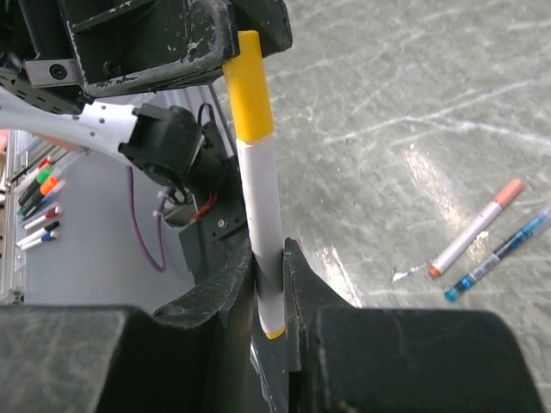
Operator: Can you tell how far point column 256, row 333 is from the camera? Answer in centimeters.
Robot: About 40.2 centimeters.
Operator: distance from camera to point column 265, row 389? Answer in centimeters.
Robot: I'd say 37.3 centimeters.
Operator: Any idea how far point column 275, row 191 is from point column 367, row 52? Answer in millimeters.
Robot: Best guess: 420 millimeters.
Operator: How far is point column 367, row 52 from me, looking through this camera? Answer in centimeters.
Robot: Estimated at 46.3 centimeters.
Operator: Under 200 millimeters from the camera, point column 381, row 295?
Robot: No
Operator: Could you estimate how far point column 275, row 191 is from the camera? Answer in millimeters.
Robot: Somewhere near 117 millimeters.
